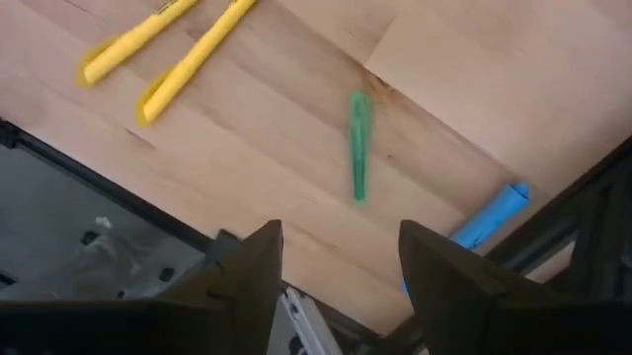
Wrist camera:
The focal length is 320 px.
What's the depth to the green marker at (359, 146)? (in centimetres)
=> 22.5 centimetres
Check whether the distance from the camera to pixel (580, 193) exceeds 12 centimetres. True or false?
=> true
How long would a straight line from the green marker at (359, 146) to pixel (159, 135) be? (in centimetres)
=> 15.6 centimetres
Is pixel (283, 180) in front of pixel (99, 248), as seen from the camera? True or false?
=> true
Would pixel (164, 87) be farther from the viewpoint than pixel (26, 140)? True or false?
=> false
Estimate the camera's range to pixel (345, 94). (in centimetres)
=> 21.4 centimetres
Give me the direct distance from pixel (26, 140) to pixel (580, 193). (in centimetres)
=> 43.2 centimetres
